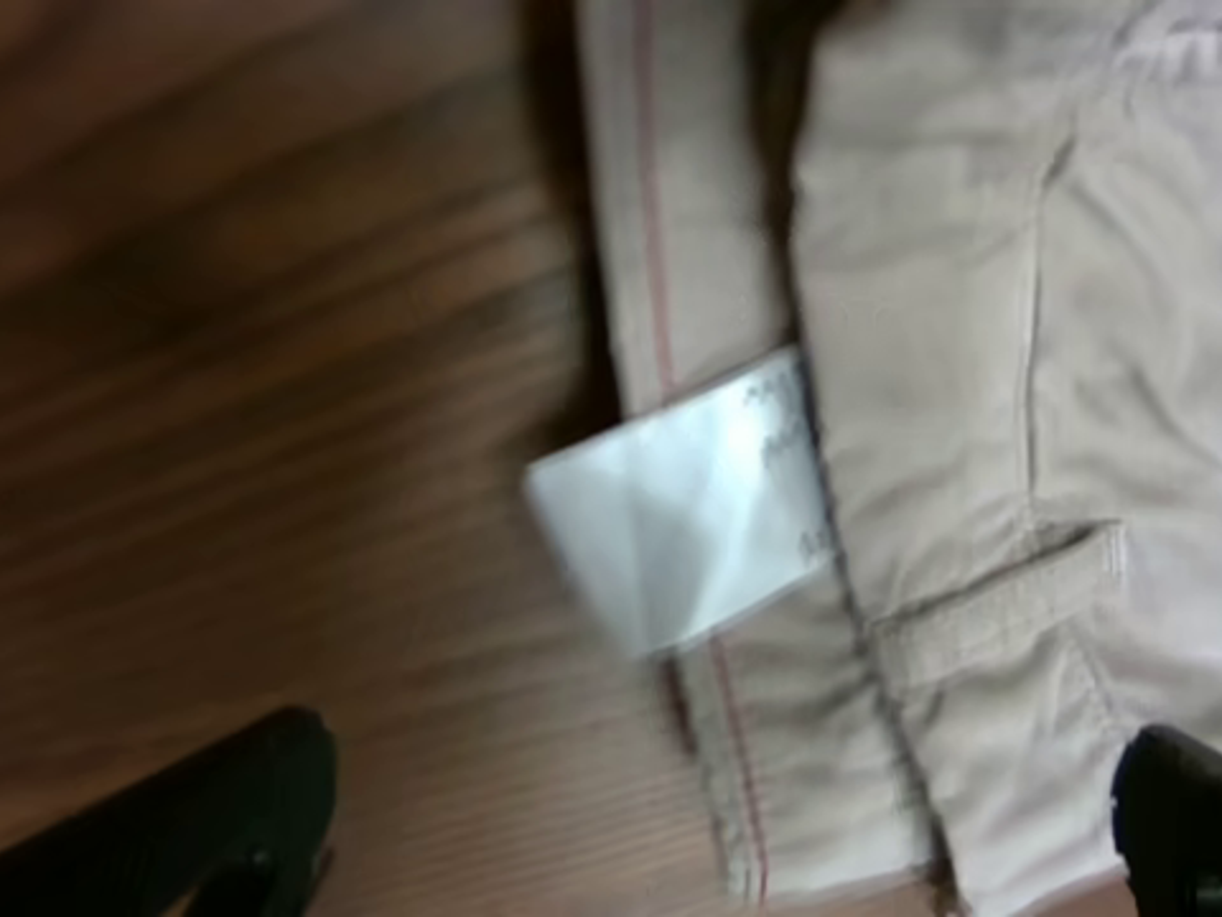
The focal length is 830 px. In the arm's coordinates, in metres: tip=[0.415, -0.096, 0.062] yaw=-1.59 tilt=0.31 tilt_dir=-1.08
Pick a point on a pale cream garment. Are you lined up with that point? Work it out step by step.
Pale cream garment: pixel (1167, 245)
Spot straight below the gripper: (654, 590)
Offset right in the image ≈ 0.084 m
Offset up in the image ≈ 0.055 m
Image right, in the arm's axes = (cos(yaw), sin(yaw)) = (cos(-1.59), sin(-1.59)) = (-0.019, -1.000)
Image up, in the arm's axes = (-sin(yaw), cos(yaw)) = (1.000, -0.019)
Move = offset right × image right + offset up × image up = 0.084 × (-0.019, -1.000) + 0.055 × (1.000, -0.019) = (0.053, -0.085) m
Goal = tip + move = (0.415, -0.096) + (0.053, -0.085) = (0.468, -0.181) m
Length of the move = √(0.053² + (-0.085)²) = 0.100 m
Lined up (within 0.02 m)? 0.100 ≥ 0.02, so no
